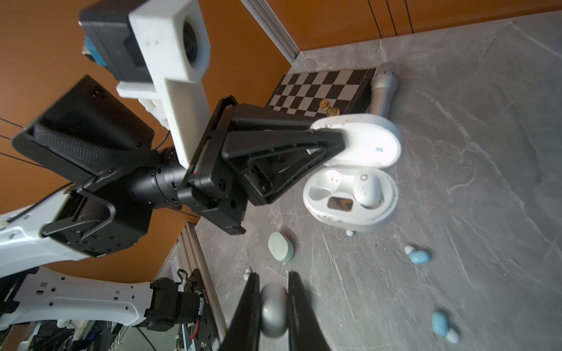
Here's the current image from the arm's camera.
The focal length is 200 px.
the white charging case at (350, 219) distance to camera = 11.5 cm
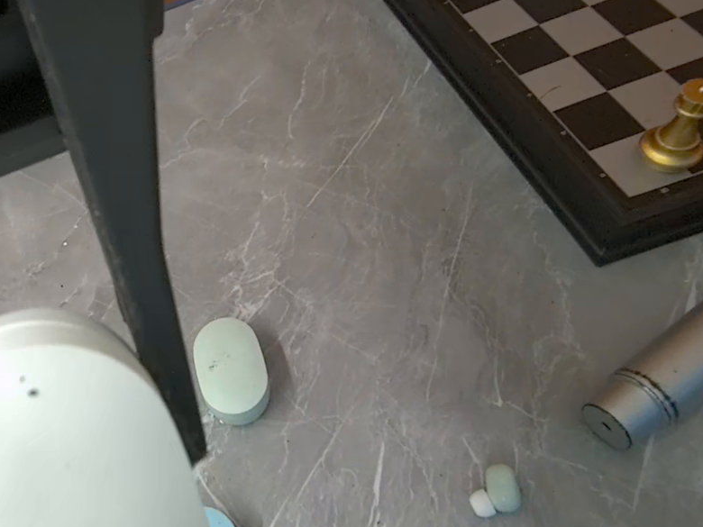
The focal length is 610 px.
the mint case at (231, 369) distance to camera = 35.0 cm
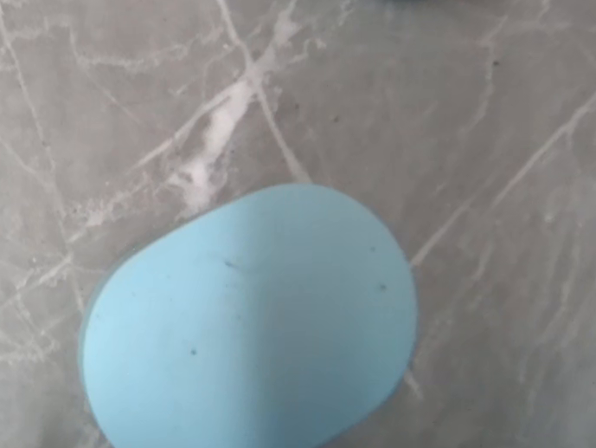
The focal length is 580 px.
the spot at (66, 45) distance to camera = 11.6 cm
